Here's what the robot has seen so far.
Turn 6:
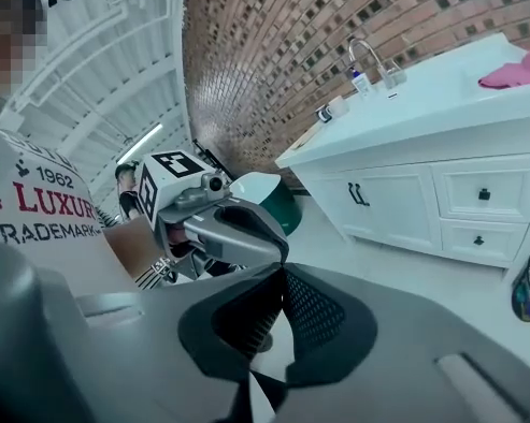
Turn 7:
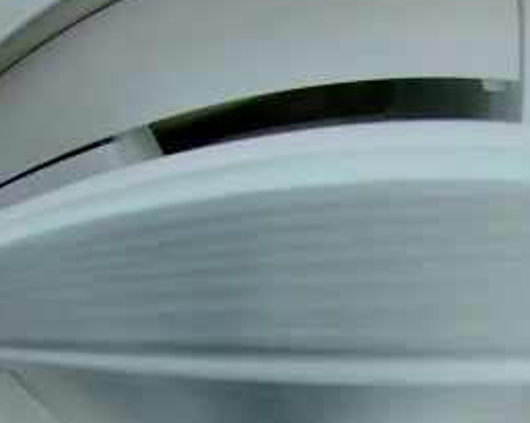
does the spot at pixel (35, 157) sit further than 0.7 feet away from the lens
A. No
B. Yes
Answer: B
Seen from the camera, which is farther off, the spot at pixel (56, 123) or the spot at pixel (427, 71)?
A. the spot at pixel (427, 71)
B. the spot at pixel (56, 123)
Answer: B
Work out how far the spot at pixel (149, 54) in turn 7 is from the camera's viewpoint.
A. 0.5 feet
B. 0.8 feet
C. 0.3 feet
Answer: B
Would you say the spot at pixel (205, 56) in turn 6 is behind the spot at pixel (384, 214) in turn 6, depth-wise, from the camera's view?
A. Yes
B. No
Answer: A
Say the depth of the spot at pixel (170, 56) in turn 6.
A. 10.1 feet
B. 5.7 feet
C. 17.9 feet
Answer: B
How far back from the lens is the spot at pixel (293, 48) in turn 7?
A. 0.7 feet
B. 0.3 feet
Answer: A
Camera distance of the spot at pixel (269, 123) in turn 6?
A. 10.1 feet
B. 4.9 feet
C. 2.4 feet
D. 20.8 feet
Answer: B
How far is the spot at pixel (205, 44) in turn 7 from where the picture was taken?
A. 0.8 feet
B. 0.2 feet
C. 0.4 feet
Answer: A
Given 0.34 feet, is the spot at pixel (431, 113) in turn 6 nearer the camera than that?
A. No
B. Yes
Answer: A
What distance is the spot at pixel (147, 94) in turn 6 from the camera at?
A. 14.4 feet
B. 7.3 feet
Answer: B
